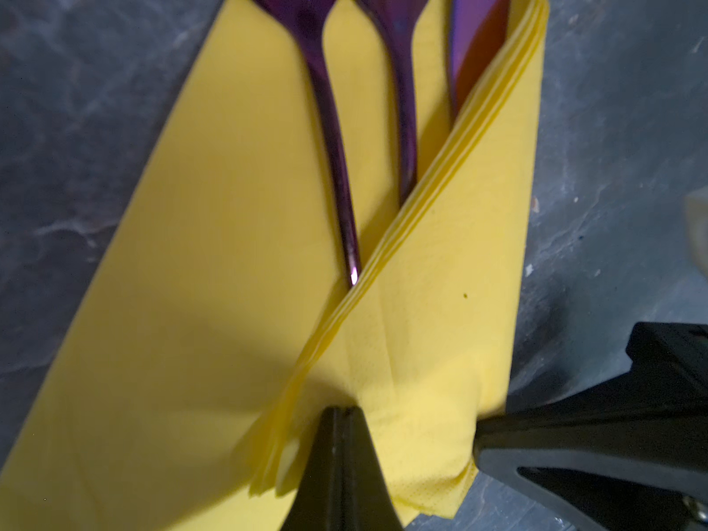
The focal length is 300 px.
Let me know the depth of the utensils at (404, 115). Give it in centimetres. Somewhere near 7.4 centimetres.
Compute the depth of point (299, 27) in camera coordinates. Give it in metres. 0.058 metres from the camera.
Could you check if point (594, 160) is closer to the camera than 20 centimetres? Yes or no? Yes
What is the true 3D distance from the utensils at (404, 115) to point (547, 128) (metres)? Looks like 0.061 metres.
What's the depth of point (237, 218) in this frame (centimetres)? Roughly 6.5 centimetres from the viewpoint.
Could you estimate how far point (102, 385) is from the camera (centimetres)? I'd estimate 6.3 centimetres.
